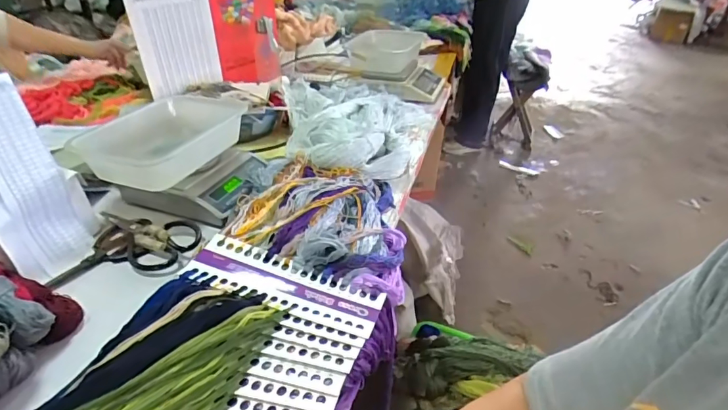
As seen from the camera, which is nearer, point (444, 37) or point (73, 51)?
point (73, 51)

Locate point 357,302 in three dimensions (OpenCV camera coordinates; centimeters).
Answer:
(-0.8, 12.1, 54.9)

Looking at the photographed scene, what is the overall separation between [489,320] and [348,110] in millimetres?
857

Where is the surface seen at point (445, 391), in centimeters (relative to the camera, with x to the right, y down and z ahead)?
(18.5, 42.4, 100.6)

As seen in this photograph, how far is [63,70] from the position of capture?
133.7 centimetres

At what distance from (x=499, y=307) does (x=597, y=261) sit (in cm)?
59.4

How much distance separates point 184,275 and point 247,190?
316mm

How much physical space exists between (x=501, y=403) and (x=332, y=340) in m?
0.193

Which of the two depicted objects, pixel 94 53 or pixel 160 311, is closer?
pixel 160 311

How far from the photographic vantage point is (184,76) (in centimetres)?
113.6

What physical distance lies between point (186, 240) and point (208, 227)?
0.040 metres

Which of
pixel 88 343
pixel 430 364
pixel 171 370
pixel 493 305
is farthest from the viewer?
pixel 493 305

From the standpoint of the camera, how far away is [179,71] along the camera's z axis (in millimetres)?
1117

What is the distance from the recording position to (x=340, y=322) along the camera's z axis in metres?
0.508

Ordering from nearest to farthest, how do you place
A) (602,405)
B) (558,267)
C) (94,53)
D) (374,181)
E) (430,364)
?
(602,405) → (374,181) → (430,364) → (94,53) → (558,267)

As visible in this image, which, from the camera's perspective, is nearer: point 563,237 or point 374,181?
point 374,181

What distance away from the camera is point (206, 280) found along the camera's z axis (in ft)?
1.748

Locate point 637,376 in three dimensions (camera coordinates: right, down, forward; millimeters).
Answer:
(172, 108, 280)

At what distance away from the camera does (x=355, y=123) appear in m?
1.042

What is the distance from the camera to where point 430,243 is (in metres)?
1.367

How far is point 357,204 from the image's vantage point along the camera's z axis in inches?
28.76

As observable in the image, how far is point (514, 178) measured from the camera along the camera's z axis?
2.511 meters

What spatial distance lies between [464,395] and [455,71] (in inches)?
61.52
